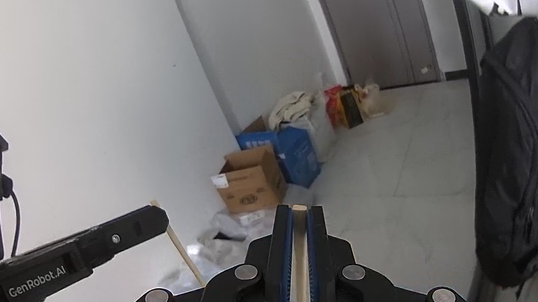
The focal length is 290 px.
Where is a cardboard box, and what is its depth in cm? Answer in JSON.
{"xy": [251, 182], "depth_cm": 118.3}
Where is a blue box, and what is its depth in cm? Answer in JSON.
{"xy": [293, 148], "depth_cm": 141.1}
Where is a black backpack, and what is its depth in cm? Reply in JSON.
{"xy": [528, 89], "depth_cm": 27.1}
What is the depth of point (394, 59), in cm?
229.8
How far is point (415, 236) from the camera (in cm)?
96.4
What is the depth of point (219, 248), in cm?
112.3
